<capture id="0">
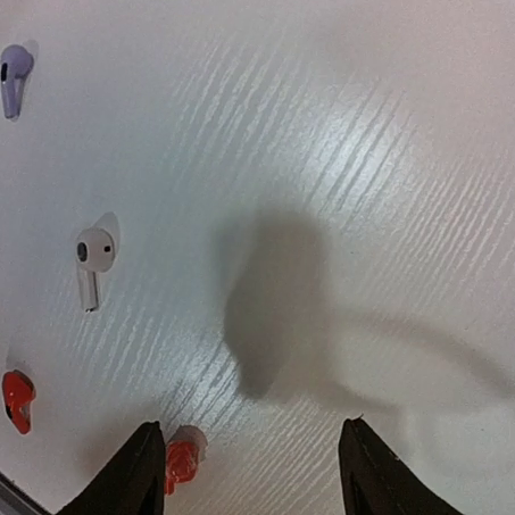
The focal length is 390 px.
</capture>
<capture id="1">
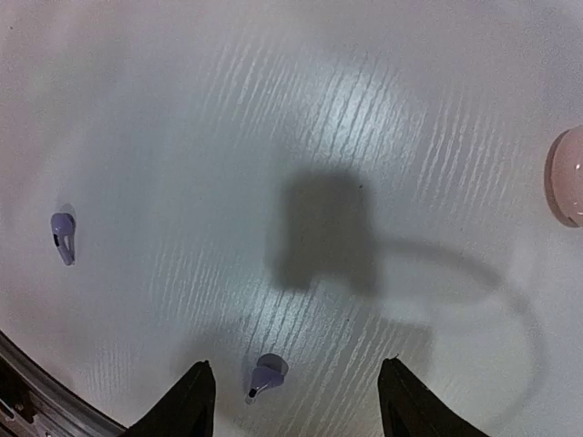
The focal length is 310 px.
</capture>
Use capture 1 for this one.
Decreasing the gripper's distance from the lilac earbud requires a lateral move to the left.
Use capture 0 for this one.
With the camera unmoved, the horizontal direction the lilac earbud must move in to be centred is right.
